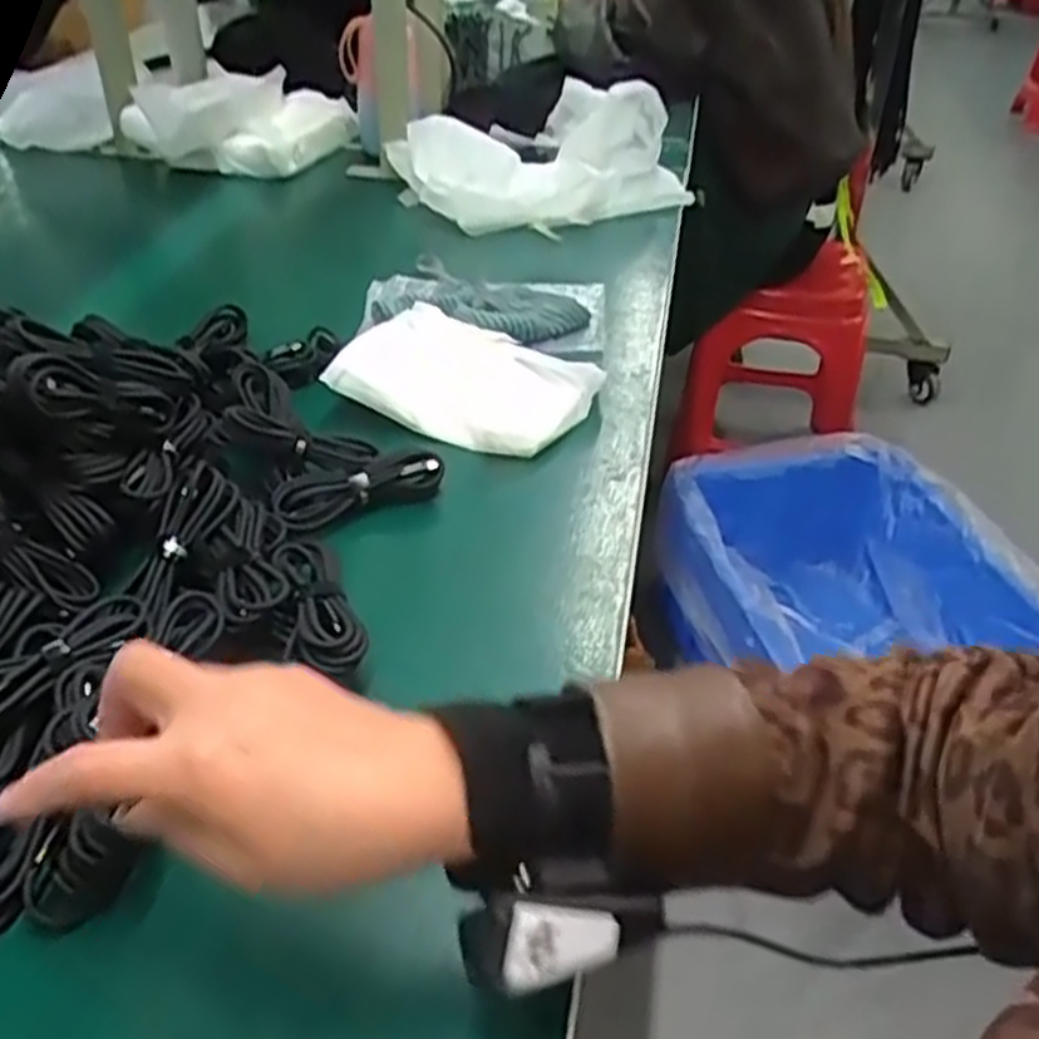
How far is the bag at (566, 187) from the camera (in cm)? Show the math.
Edge pixels: (399, 197), (664, 130)
Real size ≈ 29.5 cm
Apparent size = sqrt((664 - 399)^2 + (197 - 130)^2) = 273 px
Focal length ≈ 970 px
Depth = focal length * real size / apparent size = 970 * 29.5 / 273 = 104.8 cm
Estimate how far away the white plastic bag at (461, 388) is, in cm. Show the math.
Edge pixels: (346, 343), (576, 426)
Real size ≈ 17.8 cm
Apparent size = sqrt((576 - 346)^2 + (426 - 343)^2) = 245 px
Depth = focal length * real size / apparent size = 970 * 17.8 / 245 = 70.5 cm
